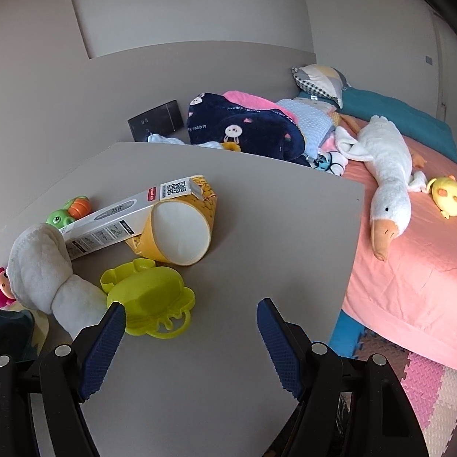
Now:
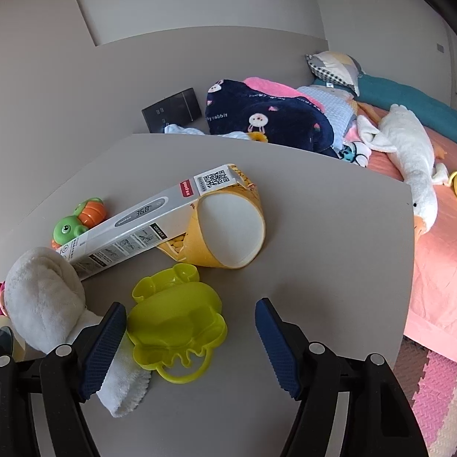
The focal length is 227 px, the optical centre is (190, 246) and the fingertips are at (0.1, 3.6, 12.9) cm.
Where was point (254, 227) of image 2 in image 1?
[201, 231]
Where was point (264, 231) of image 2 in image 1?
[210, 235]
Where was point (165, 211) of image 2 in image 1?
[131, 211]
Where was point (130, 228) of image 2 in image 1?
[104, 222]
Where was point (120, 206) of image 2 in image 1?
[103, 203]
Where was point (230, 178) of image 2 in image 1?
[187, 189]
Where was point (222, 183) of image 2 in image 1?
[179, 193]
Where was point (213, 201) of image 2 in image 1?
[165, 208]
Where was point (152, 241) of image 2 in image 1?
[122, 235]
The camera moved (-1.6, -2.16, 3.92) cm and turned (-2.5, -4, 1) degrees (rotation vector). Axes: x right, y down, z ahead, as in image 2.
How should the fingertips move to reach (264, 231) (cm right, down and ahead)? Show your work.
In image 1: (210, 235)
Lens distortion: too large to triangulate
Estimated depth ≈ 15.0 cm
Right of the camera ≈ 5.1 cm
Down from the camera ≈ -1.0 cm
From the fingertips = (right, down, depth) − fingertips = (5.1, -1.0, 15.0) − (0.1, 3.6, 12.9) = (5.0, -4.6, 2.1) cm
Is that point where the fingertips would close? no
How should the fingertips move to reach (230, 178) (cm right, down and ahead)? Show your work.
In image 1: (187, 189)
Lens distortion: small
Without the rotation = (187, 189) rotated by (2.5, 4, -1) degrees = (202, 178)
Shift in x = 202 − 230 = -28 px
Pixels from centre = 202 − 190 = 12 px
Depth = (focal length × move right − pixels from centre × move ahead) ÷ shift = (227 × (-1.6) − 12 × 3.92) ÷ (-28) = (-363.2 − 47.04) ÷ (-28) = -410.24 ÷ (-28) = 14.7 cm
Right of the camera ≈ 2.7 cm
Down from the camera ≈ -4.5 cm
From the fingertips = (right, down, depth) − fingertips = (2.7, -4.5, 14.7) − (0.1, 3.6, 12.9) = (2.6, -8.1, 1.8) cm
Is that point where the fingertips would close? no
